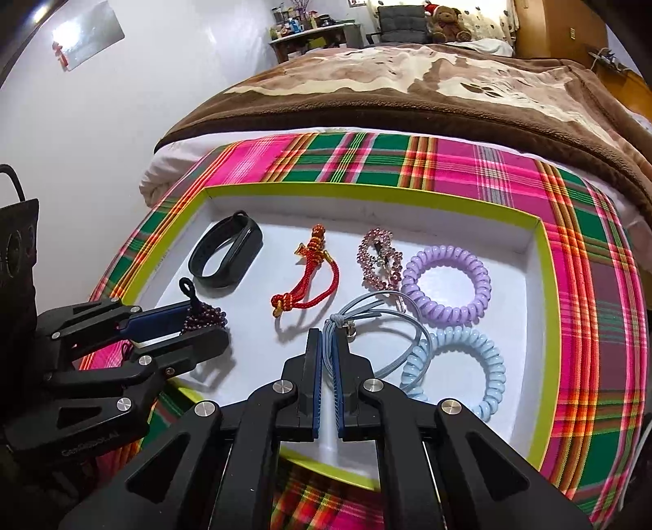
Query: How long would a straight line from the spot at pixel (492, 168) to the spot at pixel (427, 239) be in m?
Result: About 0.119 m
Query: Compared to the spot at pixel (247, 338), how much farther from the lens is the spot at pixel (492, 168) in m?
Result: About 0.031 m
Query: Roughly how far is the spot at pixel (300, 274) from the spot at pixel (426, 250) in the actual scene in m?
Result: About 0.081 m
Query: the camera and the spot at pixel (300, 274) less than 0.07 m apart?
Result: No
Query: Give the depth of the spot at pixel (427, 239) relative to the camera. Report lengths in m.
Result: About 0.154 m
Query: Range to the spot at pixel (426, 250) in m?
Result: About 0.143 m
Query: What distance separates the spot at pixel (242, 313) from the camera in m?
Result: About 0.159 m
